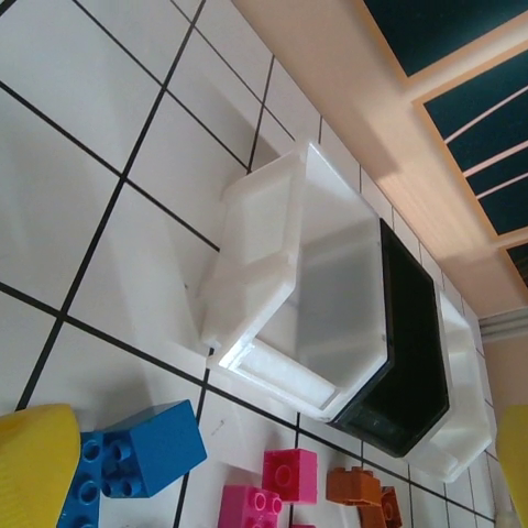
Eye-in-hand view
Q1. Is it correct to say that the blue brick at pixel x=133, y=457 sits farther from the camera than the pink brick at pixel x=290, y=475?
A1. No

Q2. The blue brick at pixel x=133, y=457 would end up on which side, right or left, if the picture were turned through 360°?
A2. Left

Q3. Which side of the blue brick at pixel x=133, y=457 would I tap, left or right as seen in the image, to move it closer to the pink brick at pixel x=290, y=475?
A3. Left

